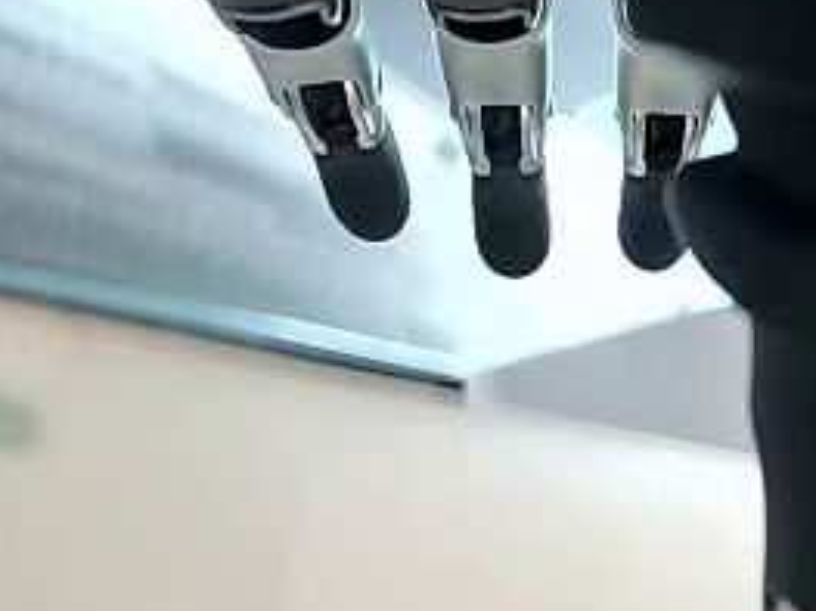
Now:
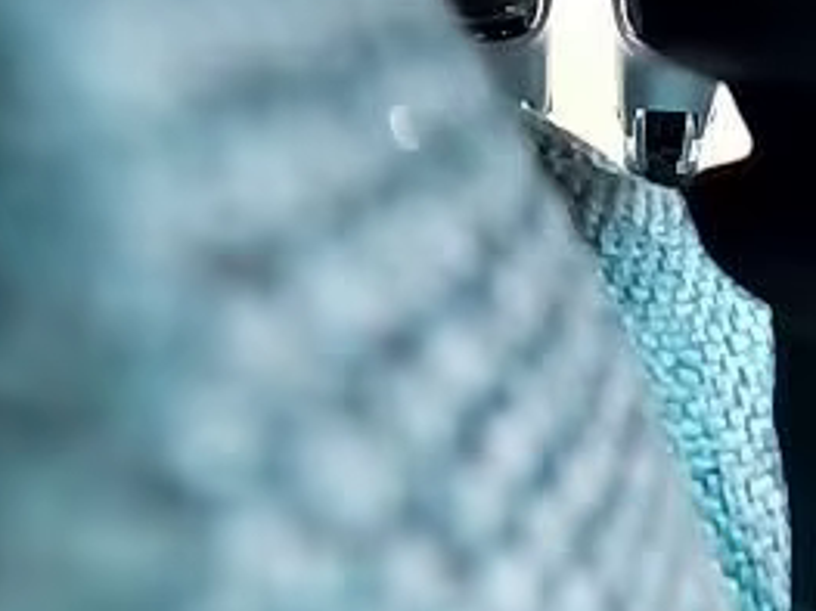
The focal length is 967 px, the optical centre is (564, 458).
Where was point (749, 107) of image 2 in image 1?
on the gripper
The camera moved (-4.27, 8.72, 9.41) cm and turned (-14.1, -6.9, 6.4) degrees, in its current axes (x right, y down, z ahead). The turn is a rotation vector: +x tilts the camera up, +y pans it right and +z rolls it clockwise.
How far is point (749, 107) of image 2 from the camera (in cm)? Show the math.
Same point in image 1: it moves with the camera, so can't triangulate
Estimated depth ≈ 6.5 cm
